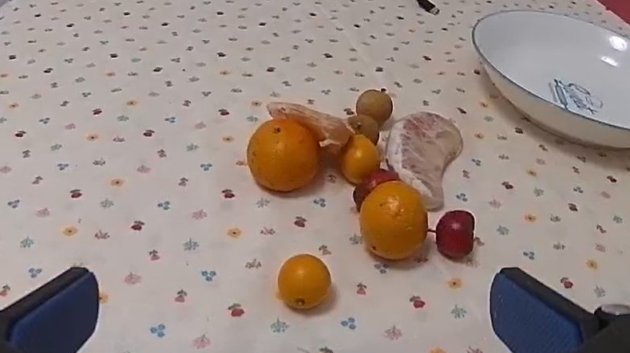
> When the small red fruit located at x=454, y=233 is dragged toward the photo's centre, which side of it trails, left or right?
Right.
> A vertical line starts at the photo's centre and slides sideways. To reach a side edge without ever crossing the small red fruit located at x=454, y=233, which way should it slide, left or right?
Left.
